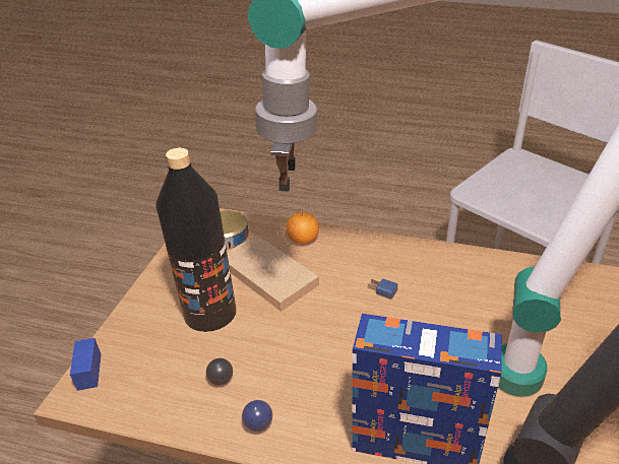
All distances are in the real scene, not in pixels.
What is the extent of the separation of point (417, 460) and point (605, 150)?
17.87 inches

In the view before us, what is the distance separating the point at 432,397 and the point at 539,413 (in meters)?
0.13

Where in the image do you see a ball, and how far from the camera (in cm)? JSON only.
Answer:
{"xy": [219, 372], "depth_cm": 87.4}

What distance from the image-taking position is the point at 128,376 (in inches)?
36.29

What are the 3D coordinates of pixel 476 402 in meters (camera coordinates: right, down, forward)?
(0.192, 0.197, 0.675)

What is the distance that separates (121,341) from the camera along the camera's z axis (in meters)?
0.98

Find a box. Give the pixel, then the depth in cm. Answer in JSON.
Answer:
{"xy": [424, 391], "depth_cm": 68.6}

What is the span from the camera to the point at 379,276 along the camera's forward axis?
106.9 cm

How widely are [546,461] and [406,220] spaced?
1911 millimetres

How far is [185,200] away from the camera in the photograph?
0.84m

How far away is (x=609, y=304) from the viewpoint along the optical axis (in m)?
0.99

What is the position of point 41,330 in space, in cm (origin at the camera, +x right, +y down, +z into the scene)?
(-93.4, 34.5, 213.7)

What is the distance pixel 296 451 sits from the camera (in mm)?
806

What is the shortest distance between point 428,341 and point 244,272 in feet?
1.53

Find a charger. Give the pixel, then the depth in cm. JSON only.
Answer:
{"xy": [384, 287], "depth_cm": 102.0}

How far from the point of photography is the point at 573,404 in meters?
0.61

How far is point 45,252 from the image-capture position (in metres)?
2.48
